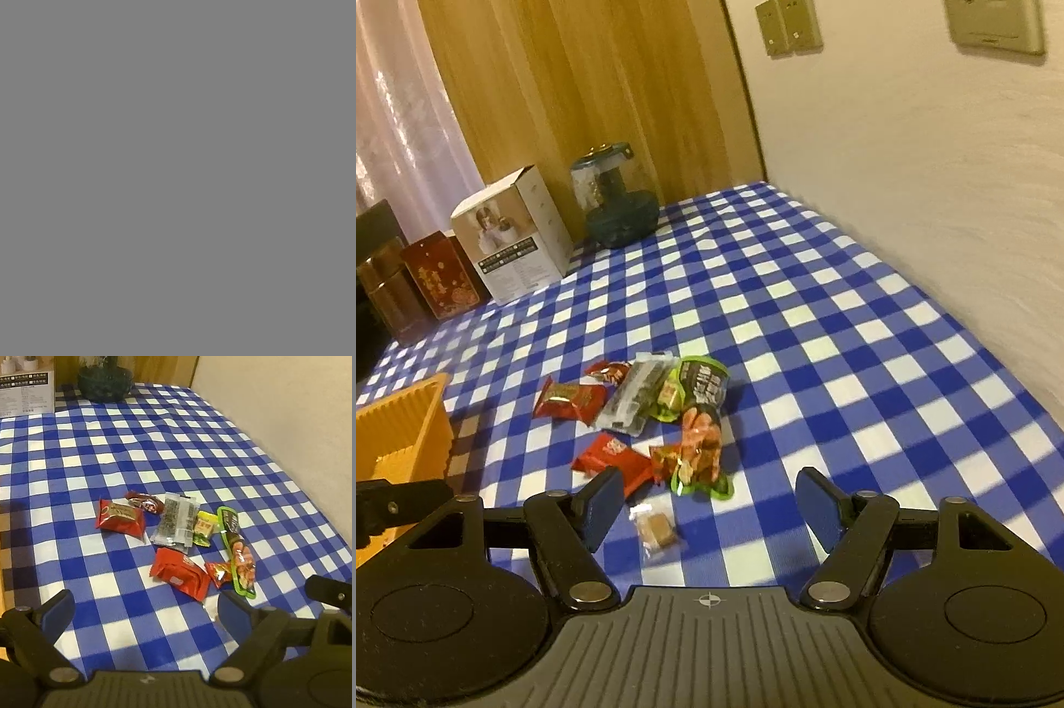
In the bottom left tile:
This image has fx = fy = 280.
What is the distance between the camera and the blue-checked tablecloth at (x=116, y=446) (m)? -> ~0.461 meters
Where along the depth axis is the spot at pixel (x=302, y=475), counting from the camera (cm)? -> ~51.4 centimeters
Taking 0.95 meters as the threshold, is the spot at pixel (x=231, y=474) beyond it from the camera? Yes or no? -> no
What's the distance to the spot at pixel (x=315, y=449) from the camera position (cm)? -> ~47.3 centimeters
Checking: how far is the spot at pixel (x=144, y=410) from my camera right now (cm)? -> ~57.6 centimeters
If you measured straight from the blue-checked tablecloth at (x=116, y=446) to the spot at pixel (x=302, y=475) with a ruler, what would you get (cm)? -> ~36.0 centimeters
